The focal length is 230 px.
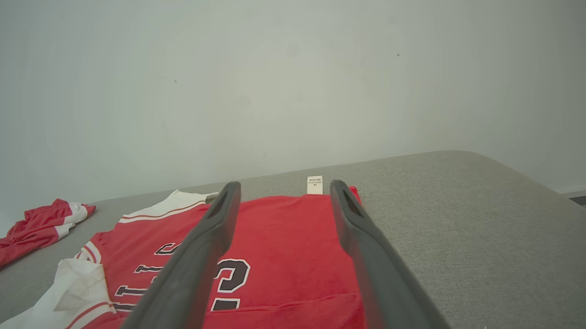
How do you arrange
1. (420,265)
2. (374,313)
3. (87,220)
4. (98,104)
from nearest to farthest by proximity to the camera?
(374,313) < (420,265) < (87,220) < (98,104)

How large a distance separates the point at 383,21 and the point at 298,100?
0.260 meters

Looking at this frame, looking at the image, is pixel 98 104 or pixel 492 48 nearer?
pixel 492 48

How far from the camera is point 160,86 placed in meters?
0.597

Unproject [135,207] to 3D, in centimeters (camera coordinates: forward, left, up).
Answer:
(47.2, 33.9, -5.7)

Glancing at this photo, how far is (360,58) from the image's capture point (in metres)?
0.536

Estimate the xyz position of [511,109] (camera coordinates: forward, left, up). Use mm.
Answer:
(551, -558, 182)

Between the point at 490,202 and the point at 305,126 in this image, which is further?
the point at 305,126

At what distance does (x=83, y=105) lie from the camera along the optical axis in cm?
63.3

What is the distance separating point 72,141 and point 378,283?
0.966 m

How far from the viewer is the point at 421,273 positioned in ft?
0.727

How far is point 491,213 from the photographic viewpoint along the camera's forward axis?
275 millimetres

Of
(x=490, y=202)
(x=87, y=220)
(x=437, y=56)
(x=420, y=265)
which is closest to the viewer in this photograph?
(x=420, y=265)

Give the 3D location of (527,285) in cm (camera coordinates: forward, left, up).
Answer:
(19.1, -21.2, -9.5)

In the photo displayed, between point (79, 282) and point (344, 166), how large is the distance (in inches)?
17.98

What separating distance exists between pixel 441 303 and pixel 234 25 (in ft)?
2.118

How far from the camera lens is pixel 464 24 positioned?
1.601ft

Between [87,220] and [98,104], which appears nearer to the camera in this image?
[87,220]

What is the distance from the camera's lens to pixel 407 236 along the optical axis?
26.4 centimetres

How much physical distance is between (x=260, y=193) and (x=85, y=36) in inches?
25.49

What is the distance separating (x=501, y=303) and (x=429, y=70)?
534 mm

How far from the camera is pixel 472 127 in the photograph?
1.896 feet

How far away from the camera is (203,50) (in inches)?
21.82
